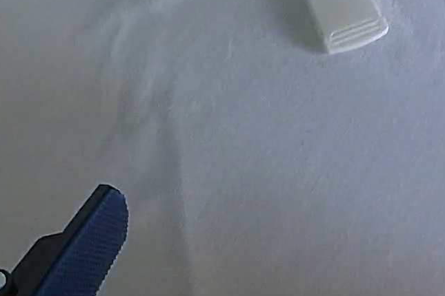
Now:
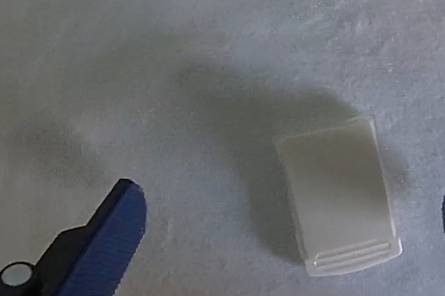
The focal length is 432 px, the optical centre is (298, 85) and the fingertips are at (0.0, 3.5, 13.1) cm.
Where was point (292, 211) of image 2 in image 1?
[310, 9]
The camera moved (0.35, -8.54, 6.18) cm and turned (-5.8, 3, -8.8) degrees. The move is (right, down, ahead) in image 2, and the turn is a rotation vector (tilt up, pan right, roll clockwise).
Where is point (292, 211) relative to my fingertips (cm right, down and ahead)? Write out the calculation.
In image 1: (310, 9)
Lens distortion: small
With the camera's turn undone = (310, 9) rotated by (5.8, -3, 8.8) degrees = (303, -36)
Parallax in y = -36 - 211 = -247 px
Pixels from centre = -36 - 85 = -121 px
Depth = (focal length * move down - pixels from centre * move ahead) / parallax = (432 * (-8.54) - (-121) * 6.18) / (-247) = (-3689.28 - (-747.78)) / (-247) = -2941.5 / (-247) = 11.9 cm
Right of the camera = (x - centre x) * depth / focal length = (292 - 298) * 11.9 / 432 = -0.2 cm
Down from the camera = (y - centre y) * depth / focal length = (211 - 85) * 11.9 / 432 = 3.5 cm
Offset = (right, down, depth) - fingertips = (-0.2, 3.5, 11.9) - (0.0, 3.5, 13.1) = (-0.2, 0.0, -1.2) cm
Would the fingertips close on that exact spot? yes
